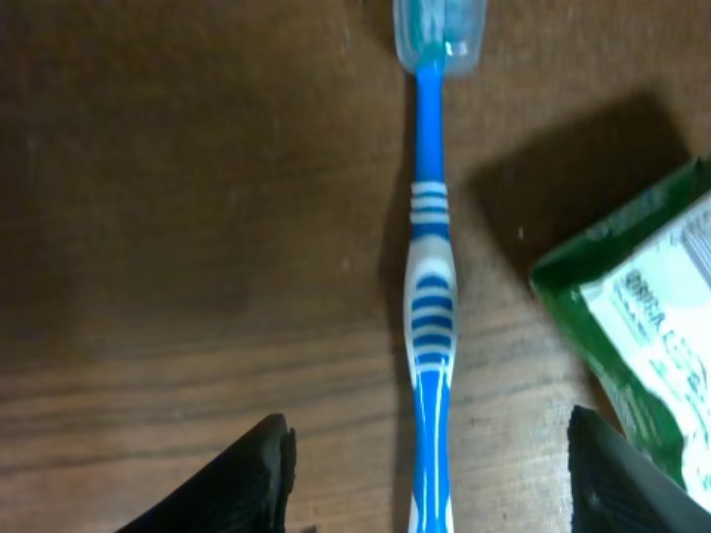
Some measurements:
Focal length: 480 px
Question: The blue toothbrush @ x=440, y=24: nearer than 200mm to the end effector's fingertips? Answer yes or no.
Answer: Yes.

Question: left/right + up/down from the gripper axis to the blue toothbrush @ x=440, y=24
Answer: 6mm to the right, 76mm up.

